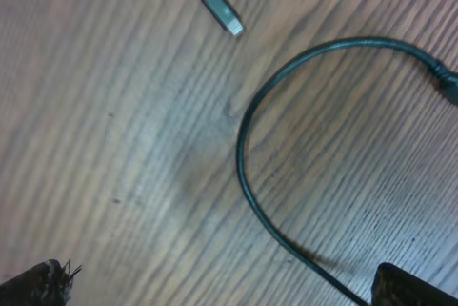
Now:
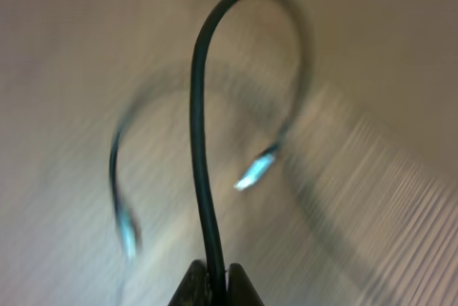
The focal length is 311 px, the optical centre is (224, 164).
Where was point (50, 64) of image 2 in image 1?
out of view
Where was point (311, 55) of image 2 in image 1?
out of view
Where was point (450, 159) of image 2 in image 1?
out of view
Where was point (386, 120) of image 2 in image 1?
out of view
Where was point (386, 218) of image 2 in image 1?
out of view
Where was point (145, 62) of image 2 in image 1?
out of view
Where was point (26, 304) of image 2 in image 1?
[119, 143]
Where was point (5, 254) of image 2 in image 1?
[78, 90]
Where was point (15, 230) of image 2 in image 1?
[80, 59]
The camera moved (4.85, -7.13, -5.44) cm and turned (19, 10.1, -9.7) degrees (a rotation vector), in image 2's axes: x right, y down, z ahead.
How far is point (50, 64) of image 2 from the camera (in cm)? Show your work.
Same point in image 1: out of view, so can't triangulate
Estimated depth ~ 26.7 cm
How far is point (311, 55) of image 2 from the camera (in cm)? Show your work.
Same point in image 1: out of view, so can't triangulate
Estimated depth ~ 28.9 cm
